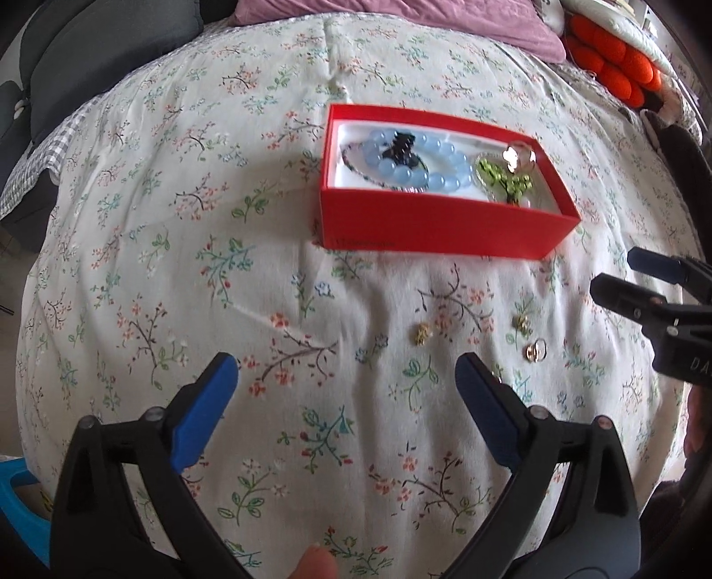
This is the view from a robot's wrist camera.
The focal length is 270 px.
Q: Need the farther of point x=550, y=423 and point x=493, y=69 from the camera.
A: Point x=493, y=69
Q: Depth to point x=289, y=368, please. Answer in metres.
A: ~0.148 m
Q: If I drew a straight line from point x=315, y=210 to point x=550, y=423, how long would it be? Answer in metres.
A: ~0.180 m
